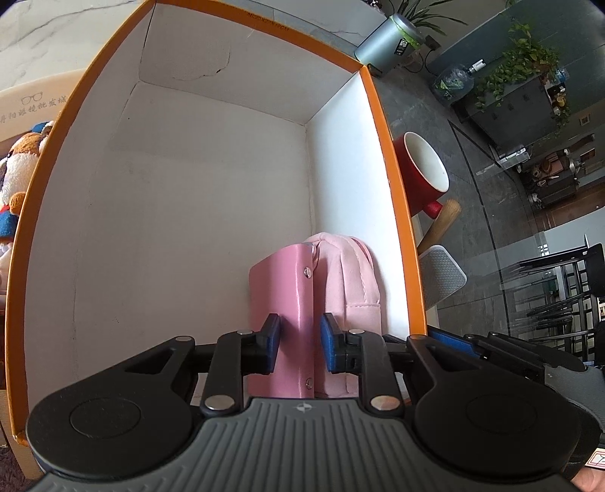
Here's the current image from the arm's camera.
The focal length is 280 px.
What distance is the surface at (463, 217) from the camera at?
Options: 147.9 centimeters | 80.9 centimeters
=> 147.9 centimeters
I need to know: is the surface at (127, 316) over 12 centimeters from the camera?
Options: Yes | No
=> Yes
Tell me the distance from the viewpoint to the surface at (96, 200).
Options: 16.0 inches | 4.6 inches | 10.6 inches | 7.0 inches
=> 7.0 inches
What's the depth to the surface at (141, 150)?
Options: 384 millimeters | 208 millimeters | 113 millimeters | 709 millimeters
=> 208 millimeters
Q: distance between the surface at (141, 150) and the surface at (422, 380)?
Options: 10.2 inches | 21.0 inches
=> 10.2 inches
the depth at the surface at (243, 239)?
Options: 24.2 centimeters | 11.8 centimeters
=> 24.2 centimeters
